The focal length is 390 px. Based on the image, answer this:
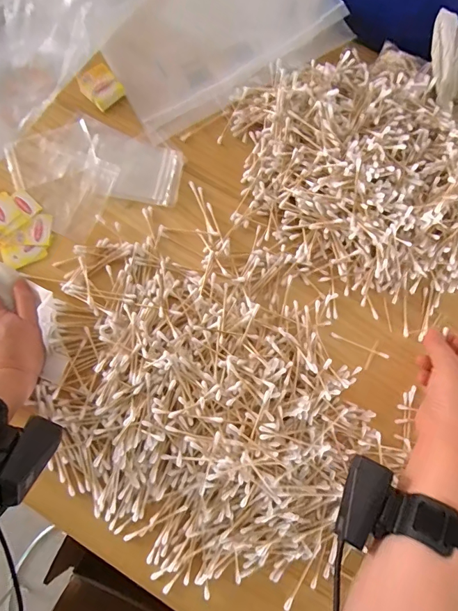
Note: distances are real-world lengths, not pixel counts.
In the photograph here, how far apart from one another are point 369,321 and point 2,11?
1.130 metres

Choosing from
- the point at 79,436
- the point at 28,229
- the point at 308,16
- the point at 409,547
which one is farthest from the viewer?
the point at 308,16

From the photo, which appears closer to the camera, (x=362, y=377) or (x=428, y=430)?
(x=428, y=430)

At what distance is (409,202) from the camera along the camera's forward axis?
0.452 metres

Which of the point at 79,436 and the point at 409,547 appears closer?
the point at 409,547

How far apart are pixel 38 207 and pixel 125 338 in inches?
8.01

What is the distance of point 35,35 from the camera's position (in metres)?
0.883

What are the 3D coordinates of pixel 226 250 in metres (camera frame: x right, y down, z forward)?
(-0.003, -0.066, 0.472)

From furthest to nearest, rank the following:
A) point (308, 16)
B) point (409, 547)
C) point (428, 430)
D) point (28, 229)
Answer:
point (308, 16) → point (28, 229) → point (428, 430) → point (409, 547)

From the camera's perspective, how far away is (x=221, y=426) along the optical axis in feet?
1.316

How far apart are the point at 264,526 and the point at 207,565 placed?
0.232 feet

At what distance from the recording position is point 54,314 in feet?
1.386

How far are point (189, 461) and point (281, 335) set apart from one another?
167 mm

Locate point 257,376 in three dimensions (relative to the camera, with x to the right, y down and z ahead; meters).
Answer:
(0.030, 0.076, 0.420)

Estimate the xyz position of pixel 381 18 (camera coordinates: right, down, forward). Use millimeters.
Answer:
(195, -368, 504)

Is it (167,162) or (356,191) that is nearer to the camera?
(356,191)

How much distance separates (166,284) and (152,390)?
0.122 meters

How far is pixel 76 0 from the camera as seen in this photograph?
0.792 metres

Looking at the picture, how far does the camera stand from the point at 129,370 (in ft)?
1.371

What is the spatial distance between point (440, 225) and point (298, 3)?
0.357 meters

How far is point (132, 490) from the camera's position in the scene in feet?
1.337

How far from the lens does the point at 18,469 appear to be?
0.314 meters

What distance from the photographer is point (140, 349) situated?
1.348 feet
